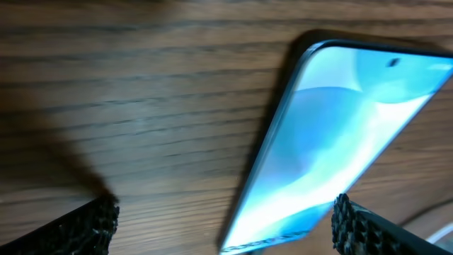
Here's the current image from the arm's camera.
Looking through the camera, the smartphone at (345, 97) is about 3 inches away.
